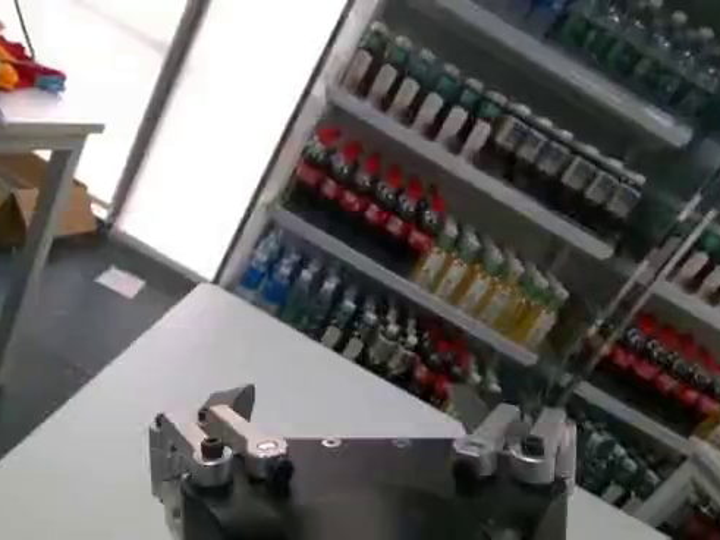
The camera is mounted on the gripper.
How far away from the viewer does the point at (217,238) sit? Report lengths in m. 2.0
Distance of the point at (596,410) from the lens? Report lengths in m. 1.6
Could you estimate how far the point at (682,289) is from the camera? Report lengths in m. 1.4
Determine whether the point at (519,304) or the point at (565,281) is closer to the camera. point at (519,304)
From the viewpoint of this shot, is the point at (57,121) under 0.4 m away? No.
What distance is the point at (662,197) from the camera at? Report lengths in m. 1.3
